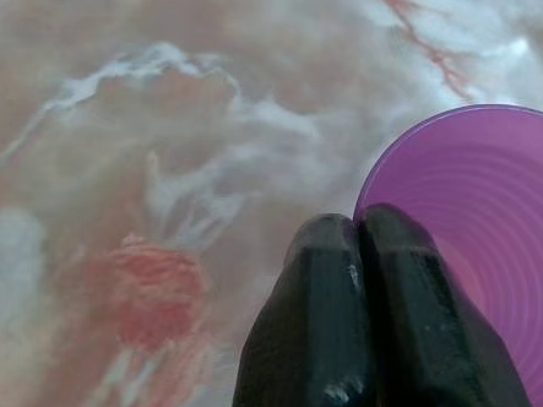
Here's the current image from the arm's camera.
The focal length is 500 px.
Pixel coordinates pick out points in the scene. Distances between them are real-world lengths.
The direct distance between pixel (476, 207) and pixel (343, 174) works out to 7.0cm.
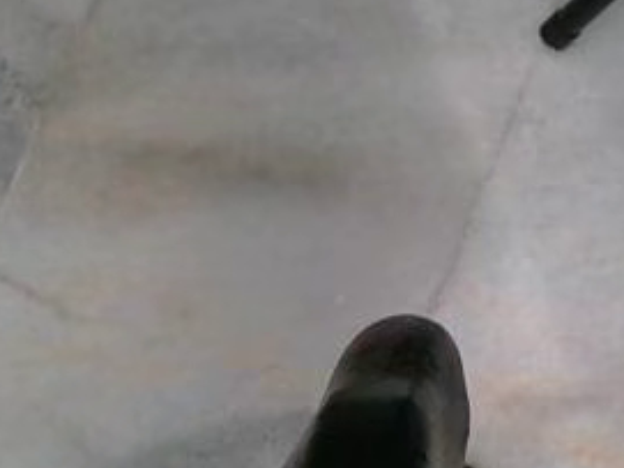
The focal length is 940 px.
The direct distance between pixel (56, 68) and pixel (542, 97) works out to 36.7cm.
